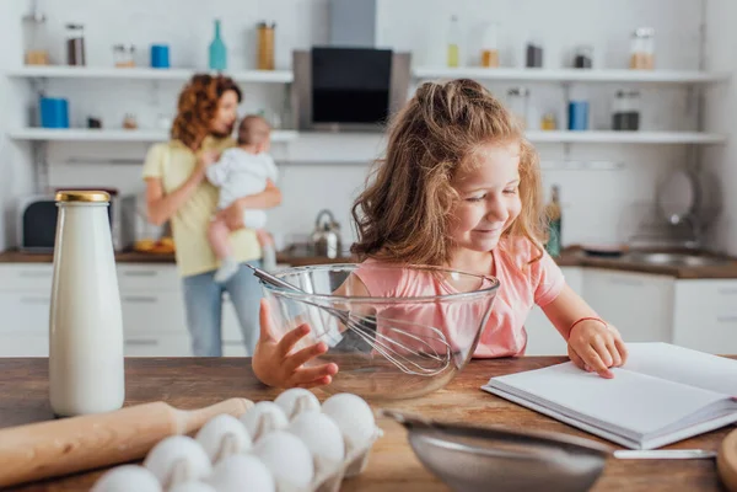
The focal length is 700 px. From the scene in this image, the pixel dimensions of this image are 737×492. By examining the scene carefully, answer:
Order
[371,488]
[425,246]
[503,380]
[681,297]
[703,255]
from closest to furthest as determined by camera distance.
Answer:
[371,488] < [503,380] < [425,246] < [681,297] < [703,255]

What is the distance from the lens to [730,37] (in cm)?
341

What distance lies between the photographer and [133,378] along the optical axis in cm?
96

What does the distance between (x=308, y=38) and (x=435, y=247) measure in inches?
102

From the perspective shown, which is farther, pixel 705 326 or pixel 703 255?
pixel 703 255

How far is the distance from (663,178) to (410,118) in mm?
2890

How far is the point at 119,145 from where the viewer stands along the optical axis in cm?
357

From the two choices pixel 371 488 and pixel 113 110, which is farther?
pixel 113 110

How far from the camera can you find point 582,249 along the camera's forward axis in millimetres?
3486

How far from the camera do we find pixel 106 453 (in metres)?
0.66

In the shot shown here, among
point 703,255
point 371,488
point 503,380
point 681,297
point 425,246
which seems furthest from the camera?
point 703,255

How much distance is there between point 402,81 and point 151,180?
4.58 feet

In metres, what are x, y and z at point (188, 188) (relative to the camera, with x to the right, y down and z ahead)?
(-0.69, -0.22, 2.67)

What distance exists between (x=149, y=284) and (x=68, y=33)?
4.30 feet

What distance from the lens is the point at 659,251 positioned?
11.8ft

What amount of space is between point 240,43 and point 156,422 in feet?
10.3

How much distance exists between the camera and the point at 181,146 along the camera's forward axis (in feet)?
8.98

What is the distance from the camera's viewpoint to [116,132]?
3.28 metres

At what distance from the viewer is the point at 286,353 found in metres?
0.88

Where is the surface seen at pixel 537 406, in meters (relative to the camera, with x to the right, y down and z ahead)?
(0.21, 0.19, 0.84)

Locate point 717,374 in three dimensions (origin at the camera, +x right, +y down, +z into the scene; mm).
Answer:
(475, 174, 944)

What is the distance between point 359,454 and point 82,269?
0.39 meters
